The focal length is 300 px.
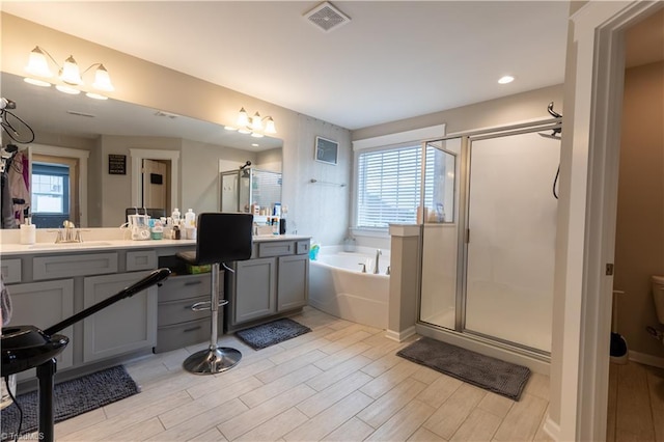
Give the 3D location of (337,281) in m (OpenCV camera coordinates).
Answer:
(0.06, 0.67, 3.27)

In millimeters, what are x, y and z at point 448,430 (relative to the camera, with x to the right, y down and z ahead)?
(624, 1118, 1582)

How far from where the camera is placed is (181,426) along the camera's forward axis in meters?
1.57

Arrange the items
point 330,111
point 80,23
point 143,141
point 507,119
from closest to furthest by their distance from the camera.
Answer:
1. point 80,23
2. point 143,141
3. point 507,119
4. point 330,111

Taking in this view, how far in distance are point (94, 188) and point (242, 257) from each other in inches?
53.8

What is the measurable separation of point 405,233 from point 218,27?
2.19 meters

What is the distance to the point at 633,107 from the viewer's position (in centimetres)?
245

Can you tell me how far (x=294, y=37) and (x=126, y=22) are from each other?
1.16 metres

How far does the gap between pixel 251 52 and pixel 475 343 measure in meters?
3.06

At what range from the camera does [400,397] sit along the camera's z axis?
1.85 metres

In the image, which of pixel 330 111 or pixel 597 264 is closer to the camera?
pixel 597 264

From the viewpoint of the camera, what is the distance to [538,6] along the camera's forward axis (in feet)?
6.00

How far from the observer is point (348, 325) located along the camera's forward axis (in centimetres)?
306

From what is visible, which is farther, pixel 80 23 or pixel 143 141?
pixel 143 141

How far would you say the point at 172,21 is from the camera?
204cm

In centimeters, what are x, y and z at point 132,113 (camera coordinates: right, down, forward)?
(-172, -92, 255)

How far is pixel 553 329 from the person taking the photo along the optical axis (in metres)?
1.57

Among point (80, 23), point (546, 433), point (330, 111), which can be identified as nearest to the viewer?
point (546, 433)

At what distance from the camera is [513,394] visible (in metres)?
1.87

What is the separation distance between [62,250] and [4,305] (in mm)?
686

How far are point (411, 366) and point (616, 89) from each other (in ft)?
6.67

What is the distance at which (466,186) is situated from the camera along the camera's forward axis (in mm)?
2855

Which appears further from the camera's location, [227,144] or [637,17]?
[227,144]
